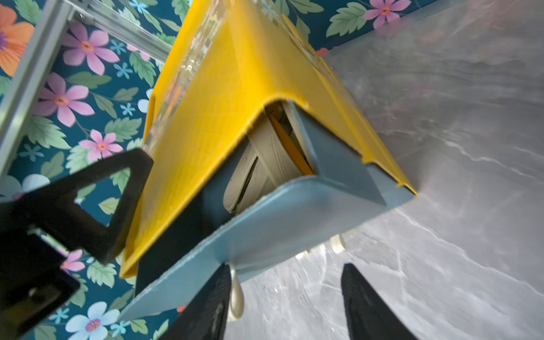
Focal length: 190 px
* **camera-to-point column 469, row 271 distance:** 17.5 cm.
* **depth at point column 215, row 237:** 7.2 cm.
* **point column 96, row 135 z-depth:** 43.9 cm.
* **distance from camera to point column 70, row 95:** 40.9 cm.
* **point column 55, row 31/point column 140, row 251 farther from lens:** Point column 55, row 31.
* **camera range to point column 222, row 273:** 8.4 cm.
* **distance point column 70, row 95 to point column 140, row 251:** 50.4 cm.
